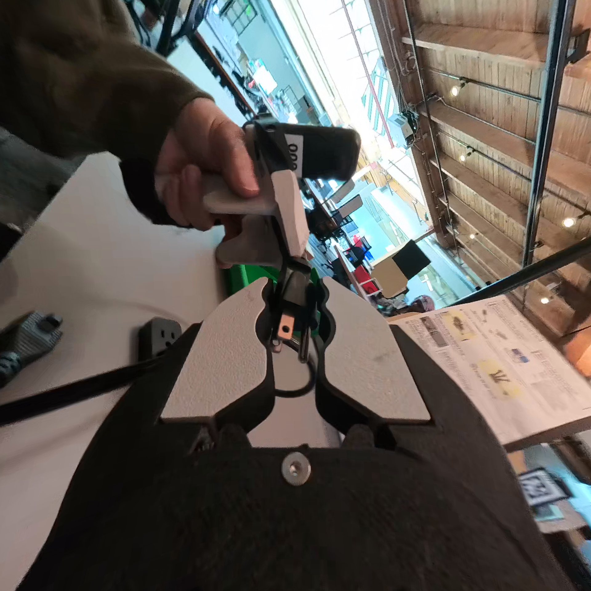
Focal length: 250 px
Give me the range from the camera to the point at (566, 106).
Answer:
107.4 in
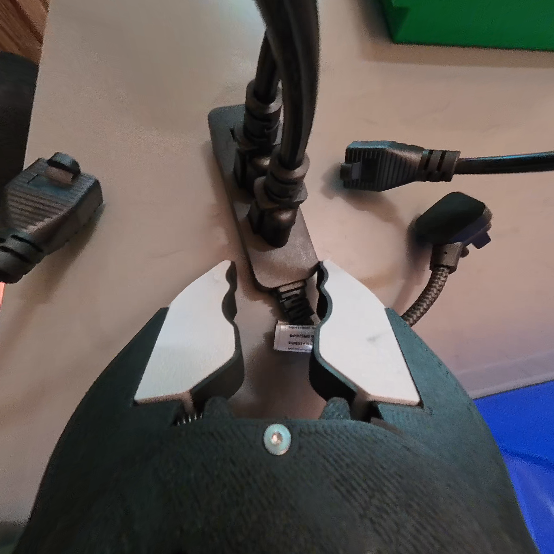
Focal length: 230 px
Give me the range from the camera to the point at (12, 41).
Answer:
21.4 in
